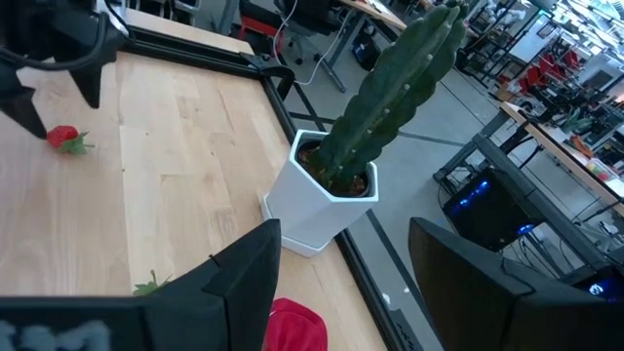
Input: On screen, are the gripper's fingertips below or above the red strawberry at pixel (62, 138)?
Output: below
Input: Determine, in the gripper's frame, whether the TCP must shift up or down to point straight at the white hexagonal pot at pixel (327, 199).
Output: down
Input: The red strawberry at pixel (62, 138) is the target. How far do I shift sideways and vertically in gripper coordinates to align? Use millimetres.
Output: left: 320 and down: 35
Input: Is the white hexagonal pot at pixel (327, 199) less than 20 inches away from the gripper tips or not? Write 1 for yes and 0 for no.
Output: 1
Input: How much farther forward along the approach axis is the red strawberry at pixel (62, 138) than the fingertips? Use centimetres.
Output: 28.1
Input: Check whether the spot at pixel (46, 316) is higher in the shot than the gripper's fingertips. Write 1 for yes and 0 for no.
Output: 0
